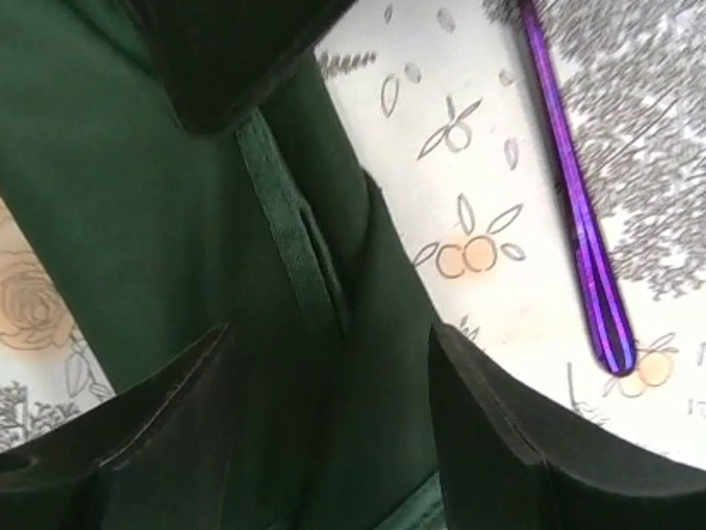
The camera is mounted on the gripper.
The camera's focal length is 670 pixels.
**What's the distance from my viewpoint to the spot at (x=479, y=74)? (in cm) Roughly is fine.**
17 cm.

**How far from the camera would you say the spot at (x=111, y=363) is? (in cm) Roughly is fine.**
17 cm.

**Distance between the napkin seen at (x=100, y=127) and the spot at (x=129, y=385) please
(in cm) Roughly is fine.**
6 cm.

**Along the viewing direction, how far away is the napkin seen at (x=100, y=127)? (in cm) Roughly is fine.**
16 cm.

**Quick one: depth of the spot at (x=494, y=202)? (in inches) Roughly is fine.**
7 in.

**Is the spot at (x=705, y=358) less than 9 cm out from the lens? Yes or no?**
No.

